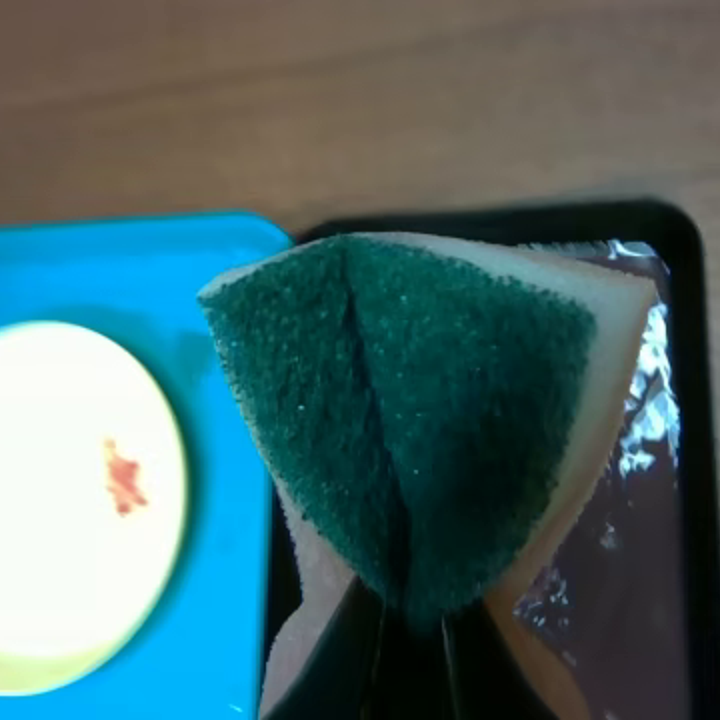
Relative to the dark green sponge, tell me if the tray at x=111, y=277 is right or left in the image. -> left
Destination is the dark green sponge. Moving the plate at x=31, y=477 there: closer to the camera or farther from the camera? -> closer
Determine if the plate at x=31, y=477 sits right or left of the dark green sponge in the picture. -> left
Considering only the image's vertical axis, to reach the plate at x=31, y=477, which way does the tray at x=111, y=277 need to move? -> down
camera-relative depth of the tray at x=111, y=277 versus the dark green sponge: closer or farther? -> farther
